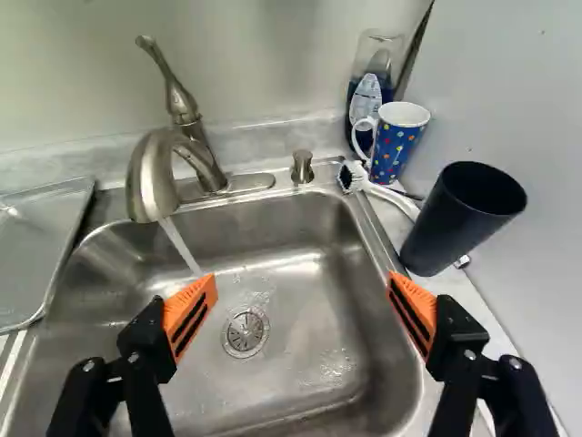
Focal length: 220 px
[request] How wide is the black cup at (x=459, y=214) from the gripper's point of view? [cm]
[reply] Somewhere near 8.7 centimetres.
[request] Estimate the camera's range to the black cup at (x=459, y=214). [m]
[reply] About 0.235 metres from the camera.
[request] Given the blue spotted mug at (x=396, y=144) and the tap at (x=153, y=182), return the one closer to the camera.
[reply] Should be the tap.
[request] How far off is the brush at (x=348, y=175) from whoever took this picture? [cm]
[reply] The depth is 44.0 centimetres.
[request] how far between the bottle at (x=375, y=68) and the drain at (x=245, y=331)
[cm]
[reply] That's roughly 61.1 centimetres.
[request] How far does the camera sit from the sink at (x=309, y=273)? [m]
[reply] Maybe 0.575 metres.
